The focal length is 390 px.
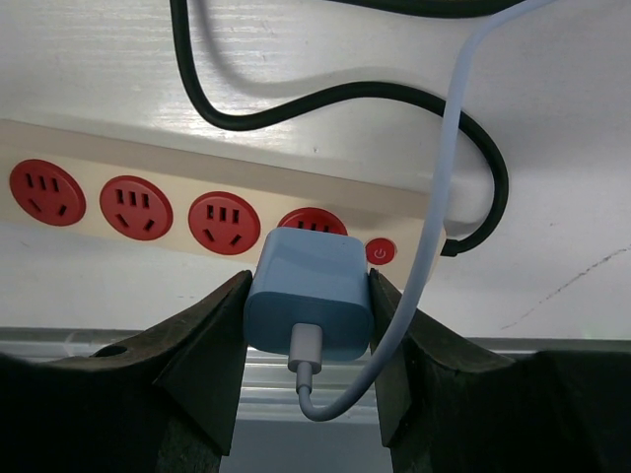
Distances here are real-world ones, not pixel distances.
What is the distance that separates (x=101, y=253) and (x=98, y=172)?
83mm

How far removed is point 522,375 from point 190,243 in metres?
0.192

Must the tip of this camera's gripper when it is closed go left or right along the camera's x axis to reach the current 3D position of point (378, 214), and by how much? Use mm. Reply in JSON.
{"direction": "right", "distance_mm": 32}

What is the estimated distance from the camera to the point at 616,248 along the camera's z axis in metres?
0.225

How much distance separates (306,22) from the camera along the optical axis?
0.566ft

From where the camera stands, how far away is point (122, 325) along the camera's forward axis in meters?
0.286

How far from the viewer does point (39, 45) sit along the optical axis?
185 mm

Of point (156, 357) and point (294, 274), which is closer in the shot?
point (156, 357)

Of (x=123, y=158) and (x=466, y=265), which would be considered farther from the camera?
(x=466, y=265)

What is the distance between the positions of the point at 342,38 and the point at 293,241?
97 millimetres

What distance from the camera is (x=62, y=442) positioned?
0.048 metres

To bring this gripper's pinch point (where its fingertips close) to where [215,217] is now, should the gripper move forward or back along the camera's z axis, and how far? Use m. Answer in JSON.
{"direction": "forward", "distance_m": 0.045}

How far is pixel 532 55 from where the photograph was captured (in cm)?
17.4

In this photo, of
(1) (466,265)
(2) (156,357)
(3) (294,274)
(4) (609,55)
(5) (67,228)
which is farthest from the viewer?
(1) (466,265)

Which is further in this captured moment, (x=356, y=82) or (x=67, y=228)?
(x=67, y=228)

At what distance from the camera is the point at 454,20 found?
168mm

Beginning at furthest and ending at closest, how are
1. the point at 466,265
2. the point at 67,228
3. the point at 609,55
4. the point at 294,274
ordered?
the point at 466,265
the point at 67,228
the point at 609,55
the point at 294,274

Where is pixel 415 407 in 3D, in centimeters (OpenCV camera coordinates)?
(1.7, 3.1, 7.0)

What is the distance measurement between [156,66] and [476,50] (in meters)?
0.151

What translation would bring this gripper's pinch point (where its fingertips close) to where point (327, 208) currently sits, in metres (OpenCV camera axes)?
(0.007, -0.031, 0.042)

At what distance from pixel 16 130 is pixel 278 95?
0.138 metres

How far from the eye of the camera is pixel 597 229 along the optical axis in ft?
0.719

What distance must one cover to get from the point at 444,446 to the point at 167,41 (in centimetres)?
19.6

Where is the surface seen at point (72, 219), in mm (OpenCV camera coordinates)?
(-131, -8, 201)

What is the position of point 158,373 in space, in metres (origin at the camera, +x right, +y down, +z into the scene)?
(-0.029, 0.024, 0.067)

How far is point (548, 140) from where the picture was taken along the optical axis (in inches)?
7.63

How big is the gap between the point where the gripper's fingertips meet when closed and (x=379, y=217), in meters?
0.060
